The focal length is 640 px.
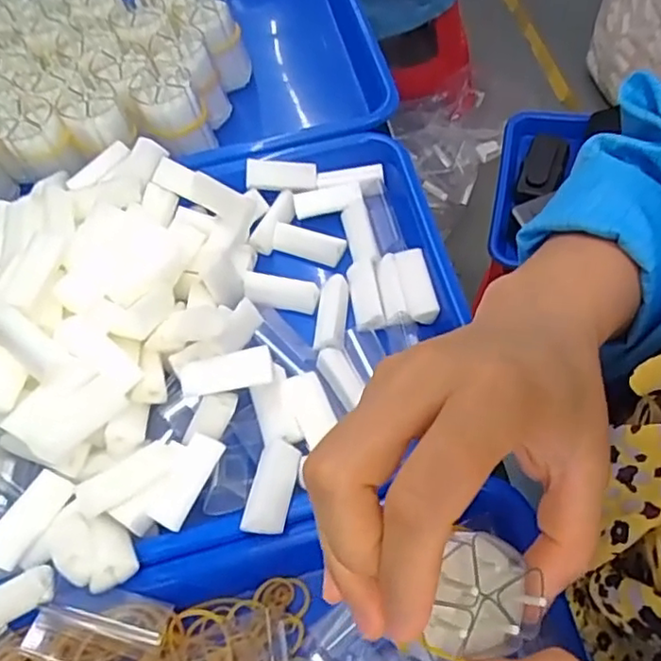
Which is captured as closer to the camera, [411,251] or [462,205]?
[411,251]

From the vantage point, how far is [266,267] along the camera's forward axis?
0.439m

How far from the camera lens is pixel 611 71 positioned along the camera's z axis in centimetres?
139.1

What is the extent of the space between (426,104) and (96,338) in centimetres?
121.2

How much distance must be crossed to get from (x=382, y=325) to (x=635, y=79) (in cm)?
19.1

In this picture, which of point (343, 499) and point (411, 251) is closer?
point (343, 499)

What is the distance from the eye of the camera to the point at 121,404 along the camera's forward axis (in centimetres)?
33.9

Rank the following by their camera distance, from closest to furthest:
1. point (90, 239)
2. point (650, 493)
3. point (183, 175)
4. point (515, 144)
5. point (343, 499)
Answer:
point (343, 499), point (650, 493), point (90, 239), point (183, 175), point (515, 144)

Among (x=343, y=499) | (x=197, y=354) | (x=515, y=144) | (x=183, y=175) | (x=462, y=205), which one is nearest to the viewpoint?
(x=343, y=499)

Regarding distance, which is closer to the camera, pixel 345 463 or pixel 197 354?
pixel 345 463

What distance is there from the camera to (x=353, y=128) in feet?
1.457

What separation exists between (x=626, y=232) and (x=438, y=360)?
126 millimetres

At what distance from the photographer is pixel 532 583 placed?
18.9 centimetres

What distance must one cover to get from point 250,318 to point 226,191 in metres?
0.093

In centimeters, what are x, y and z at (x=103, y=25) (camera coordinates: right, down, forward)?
(-15.6, -21.7, 48.7)

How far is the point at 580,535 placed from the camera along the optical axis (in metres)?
0.191

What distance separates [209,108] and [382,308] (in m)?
0.214

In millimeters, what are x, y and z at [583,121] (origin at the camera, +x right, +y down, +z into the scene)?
(330, -270, 792)

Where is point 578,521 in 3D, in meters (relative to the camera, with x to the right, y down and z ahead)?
(0.079, 0.061, 0.192)

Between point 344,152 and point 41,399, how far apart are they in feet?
0.802

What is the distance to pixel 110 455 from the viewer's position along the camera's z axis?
33.4 cm

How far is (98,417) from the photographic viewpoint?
33.3 cm

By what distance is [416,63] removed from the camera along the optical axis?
1.423 metres
